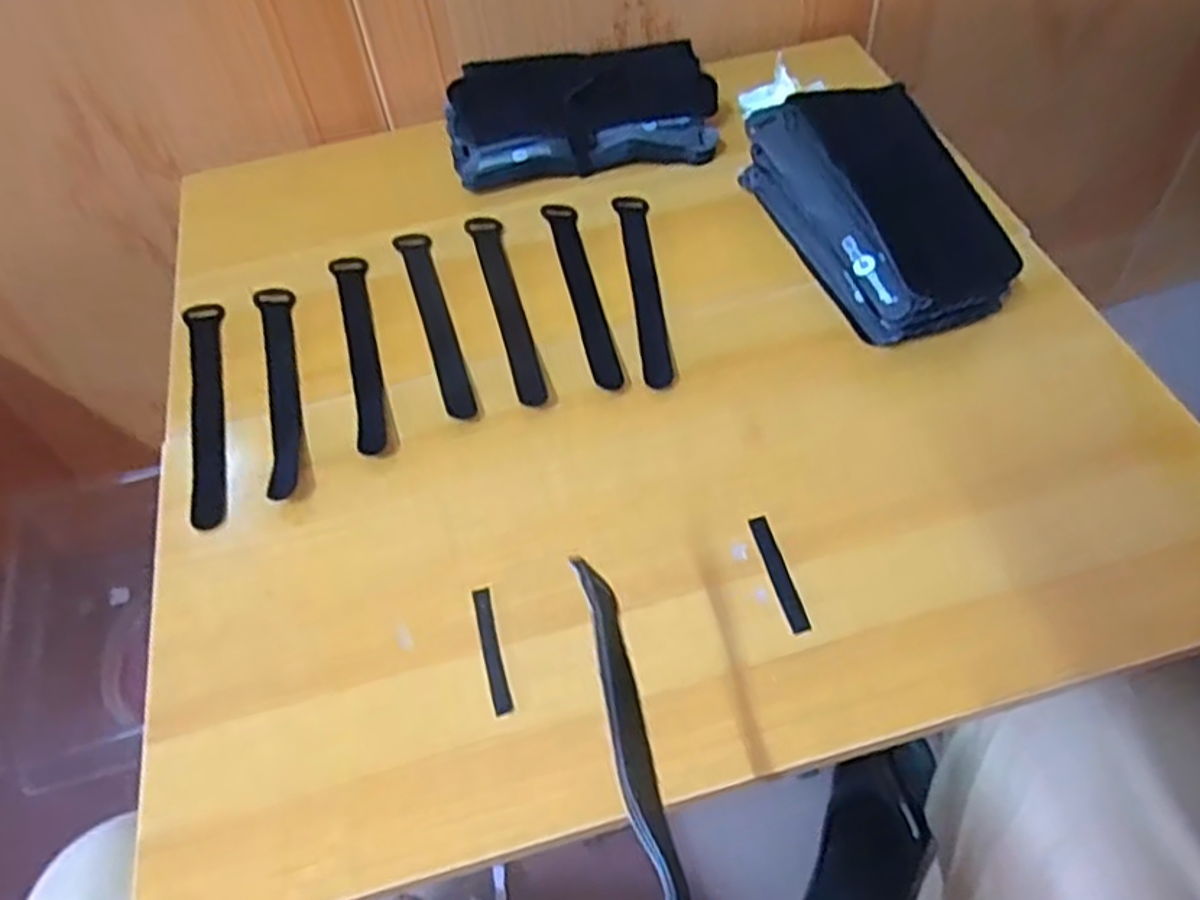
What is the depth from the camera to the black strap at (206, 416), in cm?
56.1
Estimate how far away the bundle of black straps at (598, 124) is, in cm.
69.2
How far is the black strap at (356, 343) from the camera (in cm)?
58.1
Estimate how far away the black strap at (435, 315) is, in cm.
59.3
